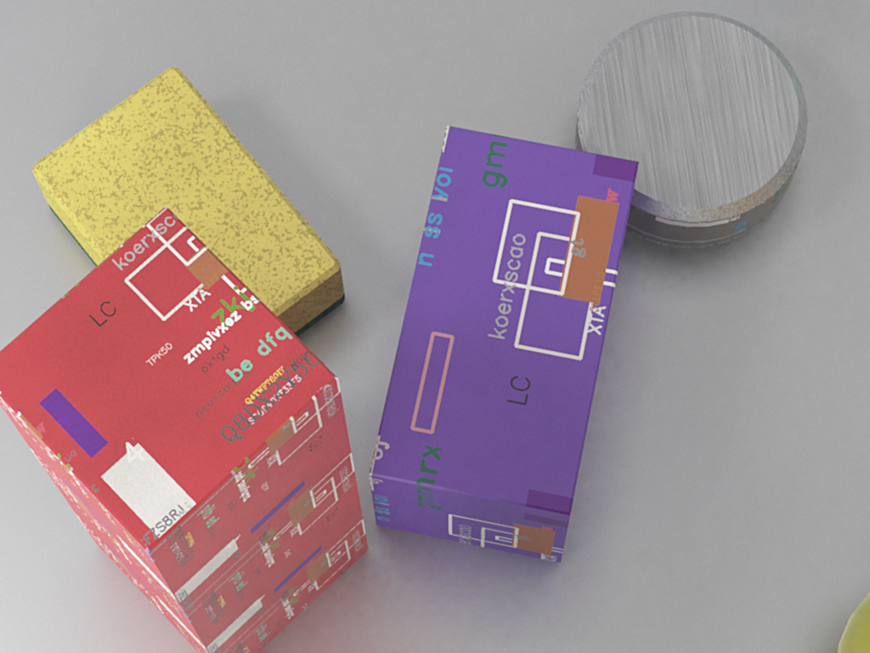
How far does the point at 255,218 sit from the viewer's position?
82.0 cm

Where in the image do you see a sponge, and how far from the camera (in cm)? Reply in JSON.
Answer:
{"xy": [200, 187], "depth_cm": 82.4}

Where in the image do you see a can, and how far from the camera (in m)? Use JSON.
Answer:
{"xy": [696, 125], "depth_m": 0.834}

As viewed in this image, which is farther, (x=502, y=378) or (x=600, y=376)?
(x=600, y=376)

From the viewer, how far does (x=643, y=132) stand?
2.733 ft

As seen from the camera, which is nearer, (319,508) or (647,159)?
(319,508)

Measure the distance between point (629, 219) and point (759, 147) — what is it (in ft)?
0.181

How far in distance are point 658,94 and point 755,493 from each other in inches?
5.96

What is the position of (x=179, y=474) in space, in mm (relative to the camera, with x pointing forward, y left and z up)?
(608, 69, -40)

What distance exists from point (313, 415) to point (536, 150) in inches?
7.71

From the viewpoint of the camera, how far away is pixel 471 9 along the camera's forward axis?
88.8 cm

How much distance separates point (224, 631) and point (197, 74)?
243 millimetres

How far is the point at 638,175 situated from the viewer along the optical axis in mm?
828

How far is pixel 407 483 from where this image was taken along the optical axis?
0.753m

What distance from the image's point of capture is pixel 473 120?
873mm

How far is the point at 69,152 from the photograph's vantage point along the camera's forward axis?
2.718ft

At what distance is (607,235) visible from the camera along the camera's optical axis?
2.551ft

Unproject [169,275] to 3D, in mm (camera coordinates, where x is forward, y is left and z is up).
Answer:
(625, 73, 14)

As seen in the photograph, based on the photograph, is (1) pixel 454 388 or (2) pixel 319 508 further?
(1) pixel 454 388
